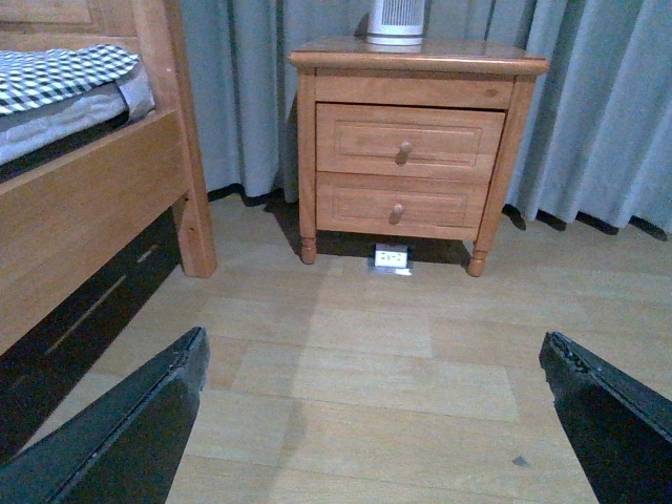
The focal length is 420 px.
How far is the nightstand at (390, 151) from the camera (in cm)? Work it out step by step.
Actual span: about 43.9 cm
Opposite edges: (299, 145), (513, 161)
Apparent span = sqrt((513 - 299)^2 + (161 - 145)^2) = 215 px
Depth = focal length * actual span / apparent span = 420 * 43.9 / 215 = 85.8 cm
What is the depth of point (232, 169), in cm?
125.6
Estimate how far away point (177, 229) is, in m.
0.914
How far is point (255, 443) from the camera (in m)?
0.635
